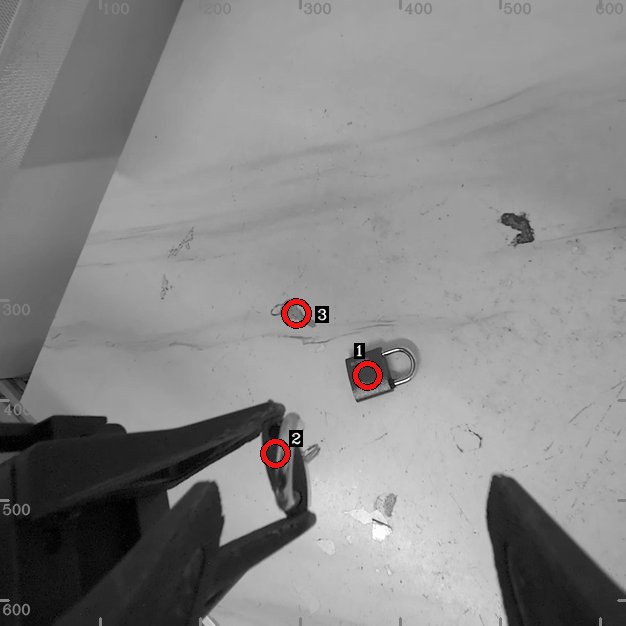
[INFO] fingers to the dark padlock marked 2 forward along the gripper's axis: 32 millimeters
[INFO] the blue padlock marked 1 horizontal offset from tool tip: right: 19 millimeters
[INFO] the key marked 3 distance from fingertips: 287 millimeters
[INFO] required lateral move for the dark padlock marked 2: left
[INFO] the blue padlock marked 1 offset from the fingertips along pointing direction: 194 millimeters
